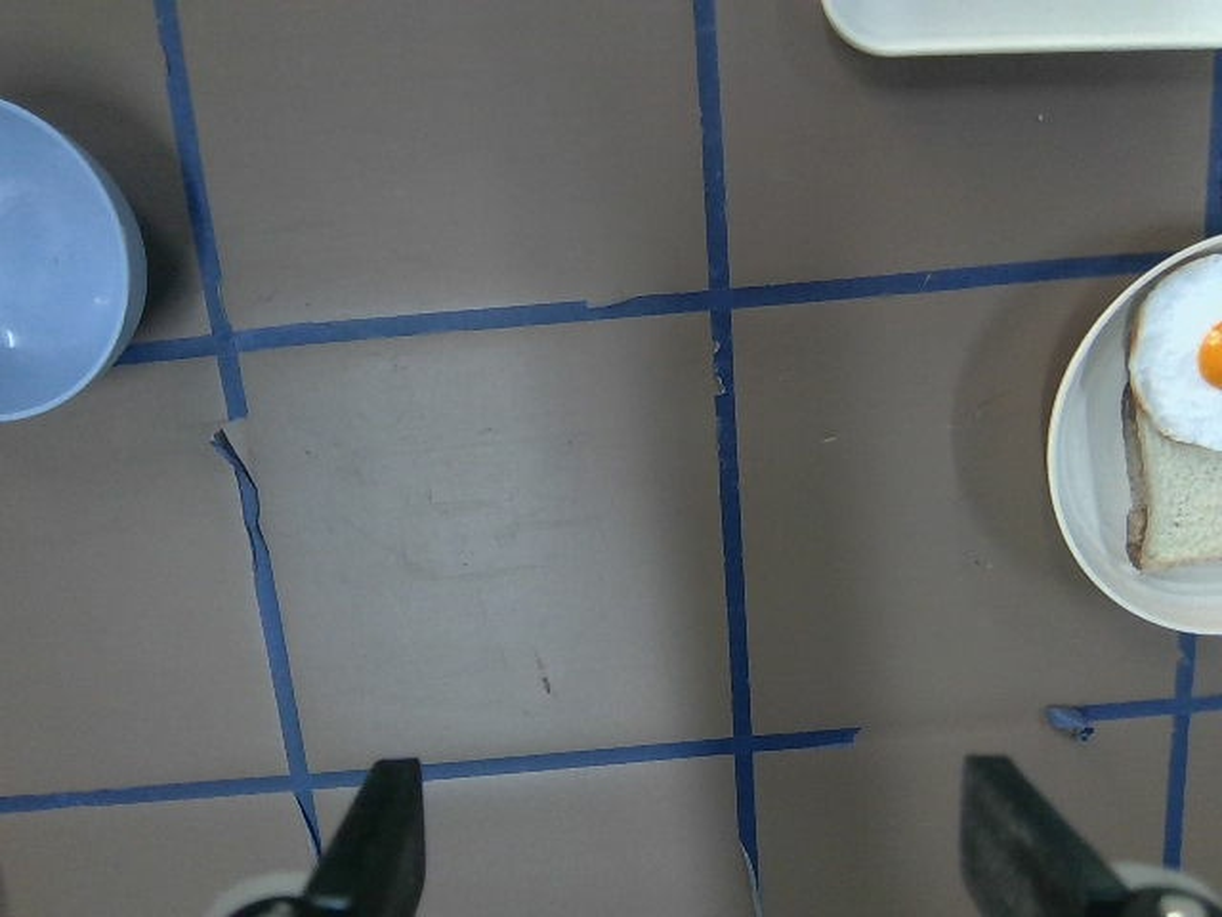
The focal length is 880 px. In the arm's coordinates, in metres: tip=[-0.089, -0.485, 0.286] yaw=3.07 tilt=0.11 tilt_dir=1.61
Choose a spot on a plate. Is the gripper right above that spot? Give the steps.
Plate: at (1089, 476)
Going straight down, the gripper lands at: (633, 455)
Offset right in the picture: about 0.226 m
Offset up in the picture: about -0.013 m
Picture right, in the arm's axes = (cos(yaw), sin(yaw)) = (cos(3.07), sin(3.07)) = (-0.997, 0.072)
Picture up, in the arm's axes = (-sin(yaw), cos(yaw)) = (-0.072, -0.997)
Move = offset right * picture right + offset up * picture up = 0.226 * (-0.997, 0.072) + (-0.013) * (-0.072, -0.997) = (-0.224, 0.029) m
Goal = tip + move = (-0.089, -0.485) + (-0.224, 0.029) = (-0.313, -0.456) m
Length of the move = sqrt((-0.224)^2 + 0.029^2) = 0.226 m
Lined up (within 0.02 m)? 0.226 >= 0.02, so no
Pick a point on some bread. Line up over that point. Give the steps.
Bread: at (1173, 476)
Going straight down, the gripper lands at: (633, 455)
Offset right in the picture: about 0.261 m
Offset up in the picture: about -0.011 m
Picture right, in the arm's axes = (cos(yaw), sin(yaw)) = (cos(3.07), sin(3.07)) = (-0.997, 0.072)
Picture up, in the arm's axes = (-sin(yaw), cos(yaw)) = (-0.072, -0.997)
Move = offset right * picture right + offset up * picture up = 0.261 * (-0.997, 0.072) + (-0.011) * (-0.072, -0.997) = (-0.259, 0.030) m
Goal = tip + move = (-0.089, -0.485) + (-0.259, 0.030) = (-0.348, -0.455) m
Length of the move = sqrt((-0.259)^2 + 0.030^2) = 0.261 m
Lined up to begin with (within 0.02 m)? 0.261 >= 0.02, so no
